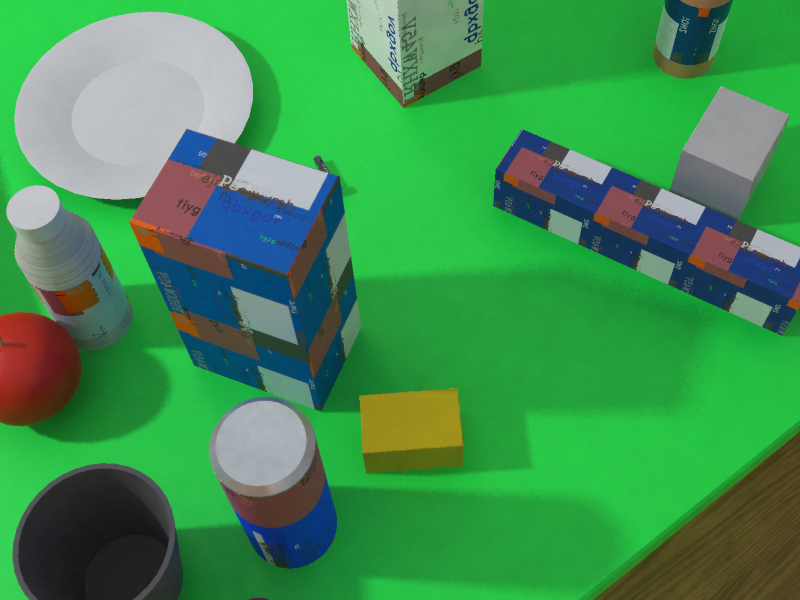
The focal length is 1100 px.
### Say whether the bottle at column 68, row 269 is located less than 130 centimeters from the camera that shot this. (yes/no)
Yes.

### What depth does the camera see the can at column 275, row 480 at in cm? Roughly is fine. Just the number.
53

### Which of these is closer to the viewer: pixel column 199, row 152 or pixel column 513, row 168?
pixel column 199, row 152

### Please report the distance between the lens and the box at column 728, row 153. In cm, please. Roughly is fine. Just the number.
72

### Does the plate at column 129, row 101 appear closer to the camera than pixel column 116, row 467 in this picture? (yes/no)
No.

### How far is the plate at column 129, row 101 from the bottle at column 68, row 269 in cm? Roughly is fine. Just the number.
22

